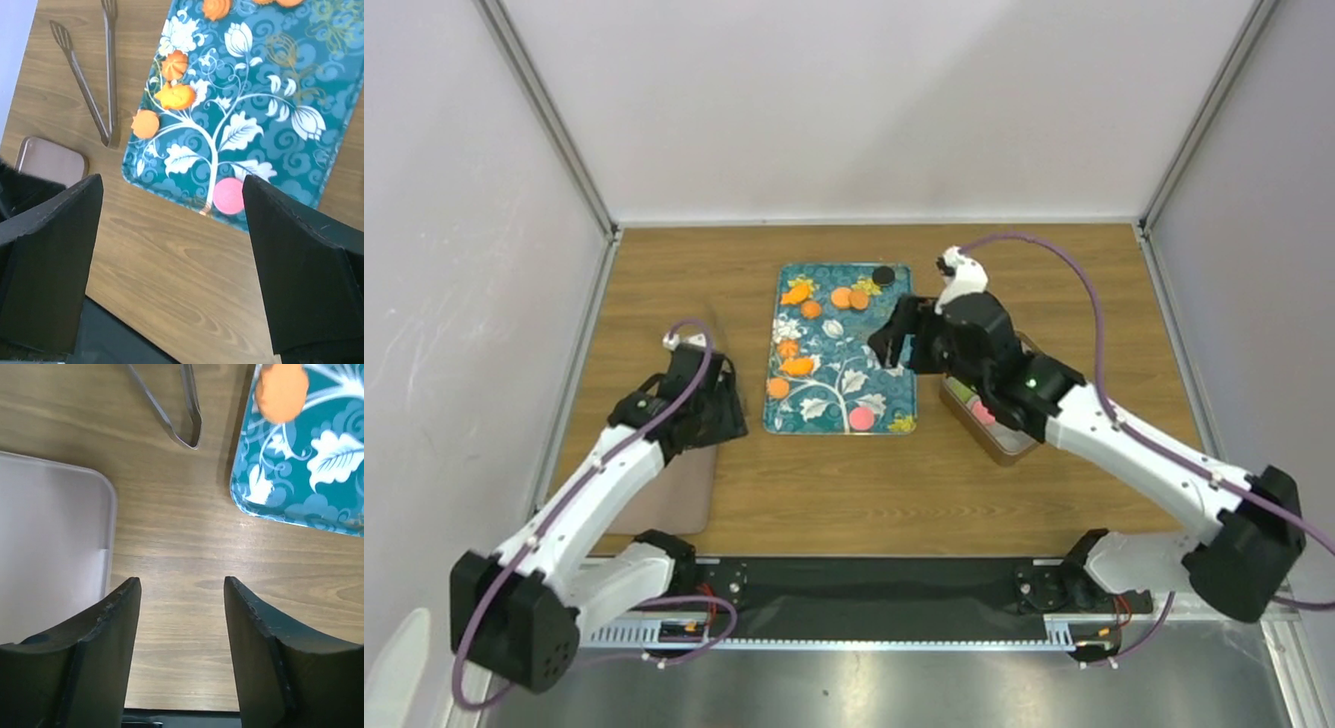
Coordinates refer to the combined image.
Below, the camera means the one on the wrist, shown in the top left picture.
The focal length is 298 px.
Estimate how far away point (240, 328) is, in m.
0.342
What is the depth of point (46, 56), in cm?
59.7
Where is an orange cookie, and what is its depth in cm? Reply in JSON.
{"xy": [145, 124], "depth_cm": 42.1}
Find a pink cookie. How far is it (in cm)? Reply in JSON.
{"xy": [230, 195], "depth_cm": 35.7}
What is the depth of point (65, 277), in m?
0.102
